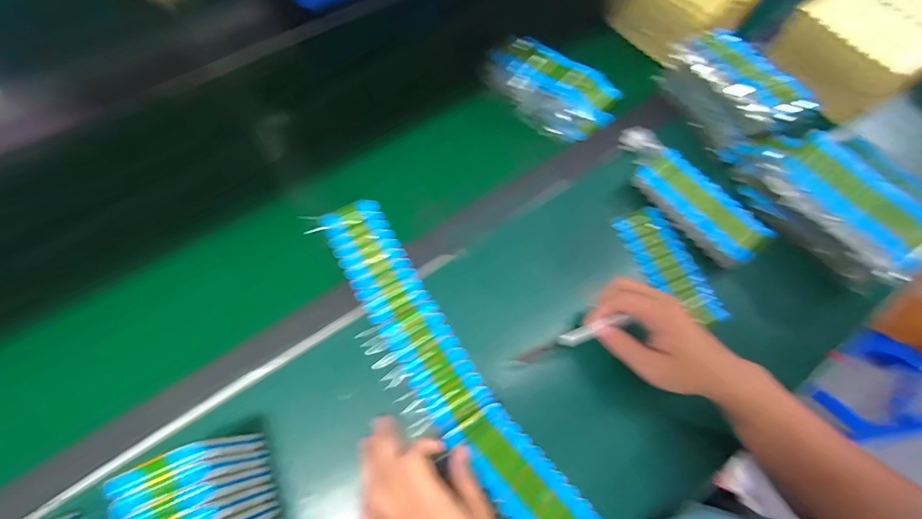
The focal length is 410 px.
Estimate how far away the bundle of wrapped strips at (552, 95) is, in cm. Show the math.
Edges: (487, 58), (613, 120)
True size: about 20.0 cm
Size in pixels = sqrt((613 - 487)^2 + (120 - 58)^2) = 140 px
Distance = focal length * true size / size in pixels = 410 * 20.0 / 140 = 58.6 cm
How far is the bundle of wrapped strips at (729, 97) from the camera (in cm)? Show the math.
Edges: (700, 34), (777, 133)
True size: about 16.9 cm
Size in pixels = sqrt((777 - 700)^2 + (133 - 34)^2) = 125 px
Distance = focal length * true size / size in pixels = 410 * 16.9 / 125 = 55.4 cm
